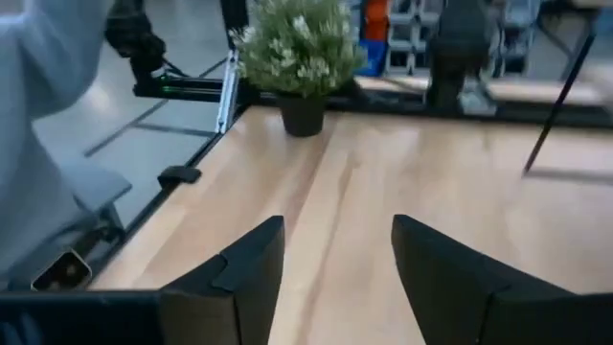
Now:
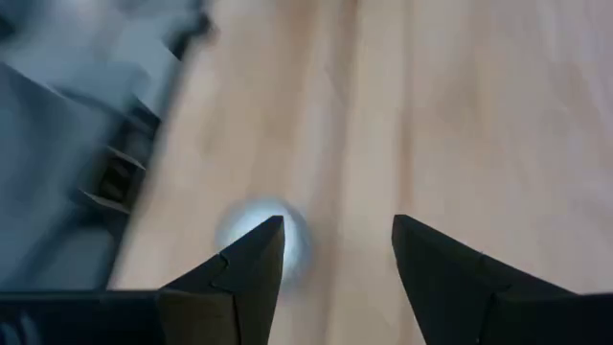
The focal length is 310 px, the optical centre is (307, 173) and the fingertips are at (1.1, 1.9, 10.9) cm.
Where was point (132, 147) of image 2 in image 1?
[91, 253]
